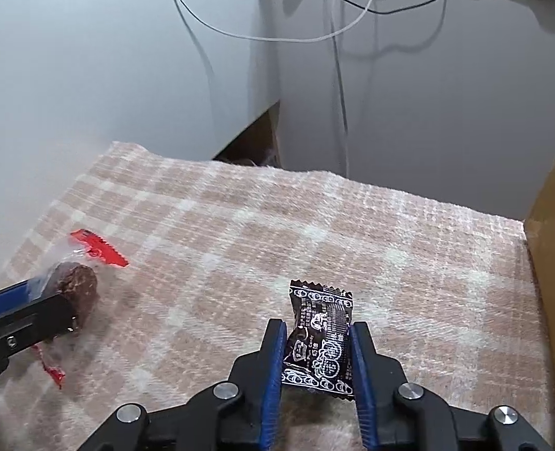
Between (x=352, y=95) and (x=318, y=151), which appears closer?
(x=352, y=95)

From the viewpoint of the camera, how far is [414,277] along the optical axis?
0.494 ft

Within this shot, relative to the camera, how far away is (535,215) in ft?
0.458

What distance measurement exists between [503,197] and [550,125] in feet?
0.606

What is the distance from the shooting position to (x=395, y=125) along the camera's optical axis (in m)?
0.549

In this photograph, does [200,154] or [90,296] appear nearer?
[90,296]

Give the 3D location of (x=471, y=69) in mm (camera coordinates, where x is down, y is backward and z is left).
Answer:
(-265, -405, -305)

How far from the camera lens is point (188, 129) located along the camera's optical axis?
0.432 metres

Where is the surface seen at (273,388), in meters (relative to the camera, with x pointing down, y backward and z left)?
(0.045, -0.081, 0.002)

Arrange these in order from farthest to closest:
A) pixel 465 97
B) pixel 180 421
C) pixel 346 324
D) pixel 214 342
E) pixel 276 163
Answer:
pixel 276 163, pixel 465 97, pixel 214 342, pixel 346 324, pixel 180 421

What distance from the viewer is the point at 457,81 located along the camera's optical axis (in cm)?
43.2

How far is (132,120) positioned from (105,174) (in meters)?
0.110

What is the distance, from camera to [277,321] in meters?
0.114

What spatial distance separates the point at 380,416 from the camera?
0.066 meters

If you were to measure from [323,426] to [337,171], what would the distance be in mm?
628

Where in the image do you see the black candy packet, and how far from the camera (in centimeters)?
(320, 342), 11.3 centimeters

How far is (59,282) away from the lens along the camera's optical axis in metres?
0.132
